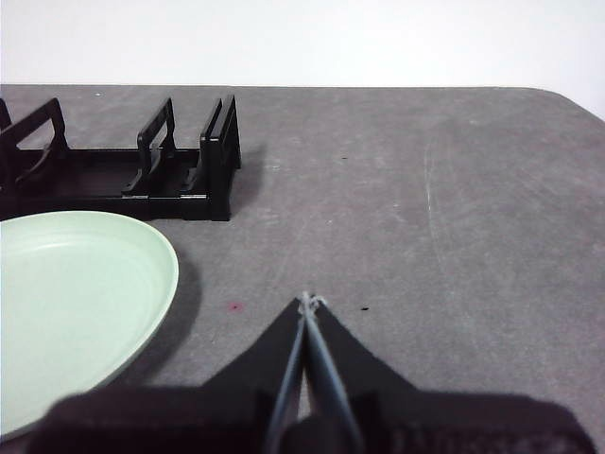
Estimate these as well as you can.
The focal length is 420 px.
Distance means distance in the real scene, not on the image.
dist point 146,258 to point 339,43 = 0.52 m.
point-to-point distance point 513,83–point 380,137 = 0.33 m.
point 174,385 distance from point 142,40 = 0.63 m.
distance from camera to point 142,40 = 0.70 m.
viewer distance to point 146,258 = 0.33 m.
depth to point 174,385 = 0.24 m.
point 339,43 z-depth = 0.70 m.
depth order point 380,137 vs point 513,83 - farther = Point 513,83.
